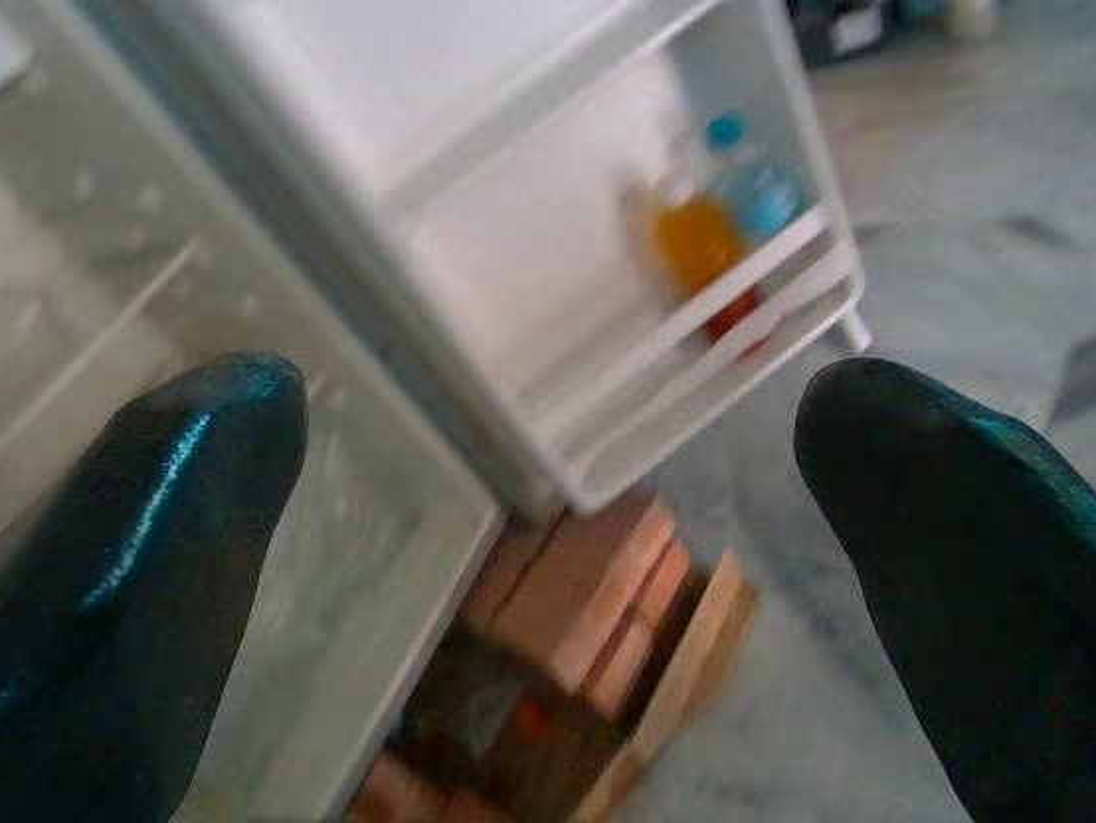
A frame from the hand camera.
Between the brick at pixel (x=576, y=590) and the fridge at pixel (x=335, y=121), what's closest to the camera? The fridge.
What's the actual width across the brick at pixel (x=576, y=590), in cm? 10.0 centimetres.
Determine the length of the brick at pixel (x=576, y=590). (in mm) 192 millimetres.
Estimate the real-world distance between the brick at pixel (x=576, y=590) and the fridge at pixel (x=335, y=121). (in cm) 48.0 centimetres.
